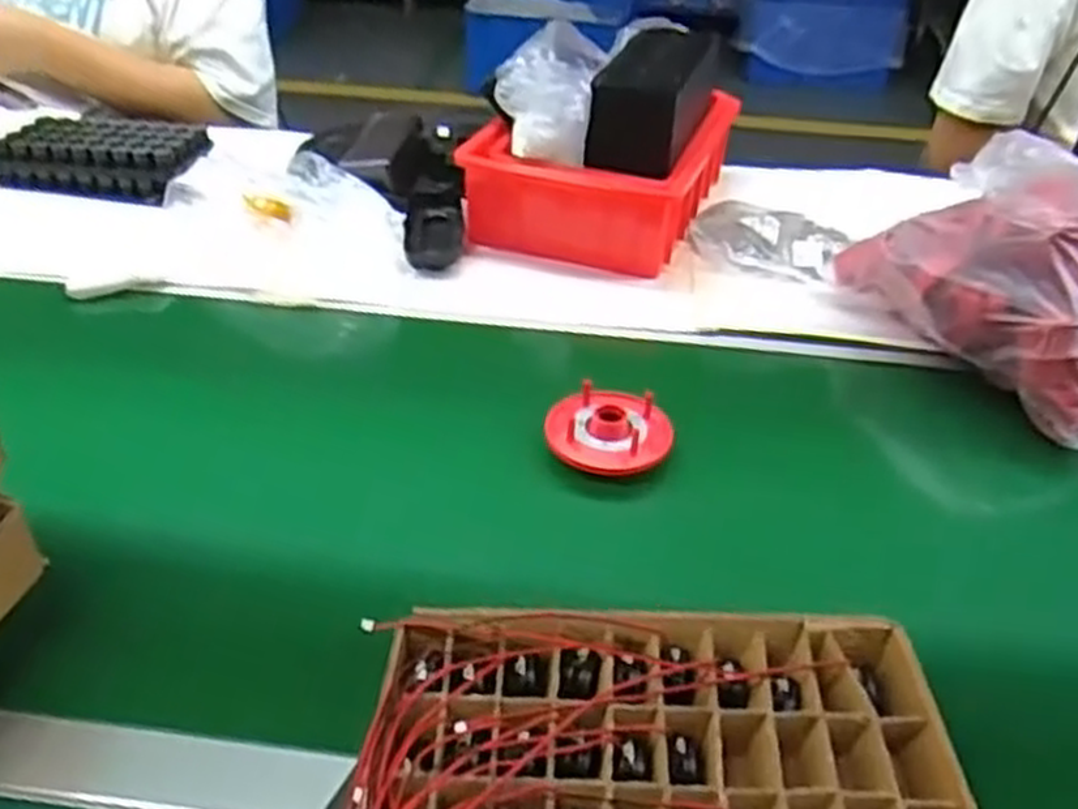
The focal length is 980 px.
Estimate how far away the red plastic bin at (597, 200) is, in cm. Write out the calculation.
Edge pixels: (453, 157), (735, 121)
True span ≈ 27.5 cm
Span in the image = sqrt((735 - 453)^2 + (157 - 121)^2) = 284 px
Depth = focal length * true span / span in the image = 980 * 27.5 / 284 = 94.9 cm
